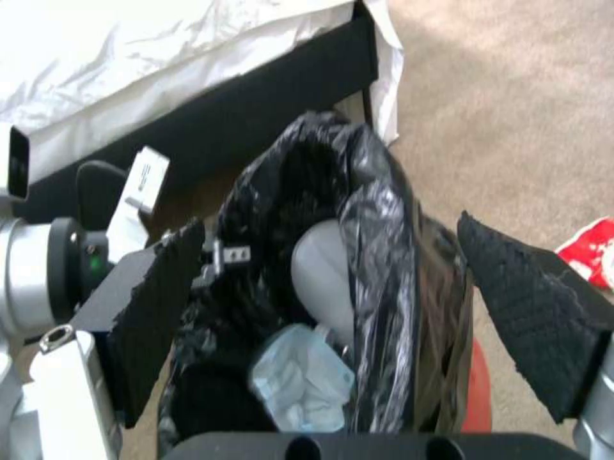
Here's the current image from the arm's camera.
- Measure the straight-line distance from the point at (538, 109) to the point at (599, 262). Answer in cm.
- 49.3 cm
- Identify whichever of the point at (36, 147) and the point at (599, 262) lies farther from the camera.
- the point at (36, 147)
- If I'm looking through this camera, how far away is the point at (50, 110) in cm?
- 68.7 cm
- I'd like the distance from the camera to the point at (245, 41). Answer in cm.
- 77.0 cm
